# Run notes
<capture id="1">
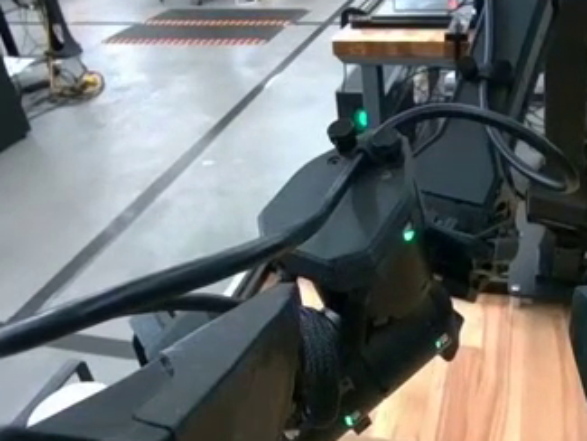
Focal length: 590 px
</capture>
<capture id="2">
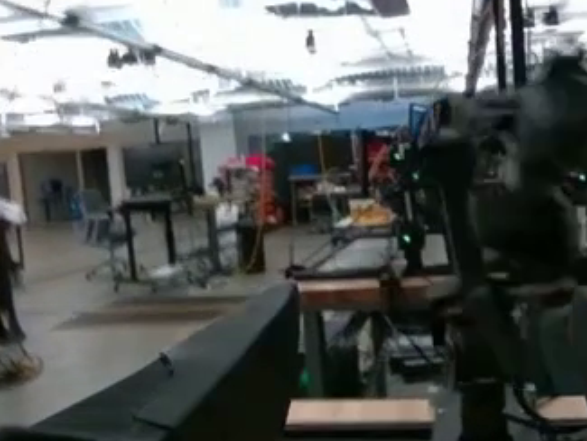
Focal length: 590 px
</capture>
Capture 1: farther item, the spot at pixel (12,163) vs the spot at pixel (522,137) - The spot at pixel (12,163)
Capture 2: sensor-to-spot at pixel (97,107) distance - 5.78m
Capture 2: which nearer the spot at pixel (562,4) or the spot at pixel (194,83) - The spot at pixel (562,4)
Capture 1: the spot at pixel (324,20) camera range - 4.62m
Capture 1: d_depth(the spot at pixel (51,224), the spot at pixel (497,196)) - 2.32m
